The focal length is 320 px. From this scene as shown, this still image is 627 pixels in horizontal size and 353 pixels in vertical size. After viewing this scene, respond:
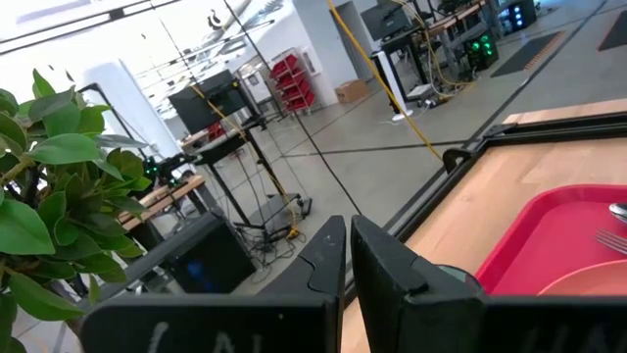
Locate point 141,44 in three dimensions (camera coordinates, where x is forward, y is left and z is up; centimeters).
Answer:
(456.2, 253.4, 195.7)

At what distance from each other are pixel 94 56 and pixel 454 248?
5164mm

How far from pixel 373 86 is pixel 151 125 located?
4151mm

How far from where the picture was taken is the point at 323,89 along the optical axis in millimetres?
6408

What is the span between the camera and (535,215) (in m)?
0.50

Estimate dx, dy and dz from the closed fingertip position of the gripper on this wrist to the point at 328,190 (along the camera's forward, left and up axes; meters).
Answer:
(3.282, -0.122, -0.099)

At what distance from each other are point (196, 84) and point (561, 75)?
3.61 m

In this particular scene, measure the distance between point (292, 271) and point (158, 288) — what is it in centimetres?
290.4

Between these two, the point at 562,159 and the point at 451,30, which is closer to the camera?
the point at 562,159

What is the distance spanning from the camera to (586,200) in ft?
1.58

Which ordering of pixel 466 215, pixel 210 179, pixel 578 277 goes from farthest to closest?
pixel 210 179, pixel 466 215, pixel 578 277

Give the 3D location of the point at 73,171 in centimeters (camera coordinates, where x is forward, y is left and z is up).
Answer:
(21.8, 16.8, 0.6)

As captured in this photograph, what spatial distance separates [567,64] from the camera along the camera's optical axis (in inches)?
134.28

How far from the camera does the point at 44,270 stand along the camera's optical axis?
0.668 ft

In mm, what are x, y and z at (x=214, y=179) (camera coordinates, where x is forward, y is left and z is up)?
(3461, 1115, -3)

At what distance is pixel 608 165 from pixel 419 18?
461.2cm

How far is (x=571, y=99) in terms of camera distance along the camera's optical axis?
2.73 m

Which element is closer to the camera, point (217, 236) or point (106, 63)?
point (217, 236)

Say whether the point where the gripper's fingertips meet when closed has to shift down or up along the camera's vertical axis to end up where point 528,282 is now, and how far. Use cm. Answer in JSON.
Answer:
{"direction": "down", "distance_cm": 11.4}

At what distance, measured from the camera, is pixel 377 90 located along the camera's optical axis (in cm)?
636.6

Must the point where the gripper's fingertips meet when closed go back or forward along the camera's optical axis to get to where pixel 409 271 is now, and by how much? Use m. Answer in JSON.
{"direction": "back", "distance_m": 0.043}

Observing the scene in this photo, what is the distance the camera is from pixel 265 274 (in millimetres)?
2485

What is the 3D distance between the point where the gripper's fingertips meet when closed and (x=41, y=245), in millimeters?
158

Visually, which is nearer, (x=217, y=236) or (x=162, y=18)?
(x=217, y=236)

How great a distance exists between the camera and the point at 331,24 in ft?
20.50

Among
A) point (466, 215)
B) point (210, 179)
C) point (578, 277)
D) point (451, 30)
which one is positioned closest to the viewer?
point (578, 277)

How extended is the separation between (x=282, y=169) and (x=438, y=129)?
224.0 centimetres
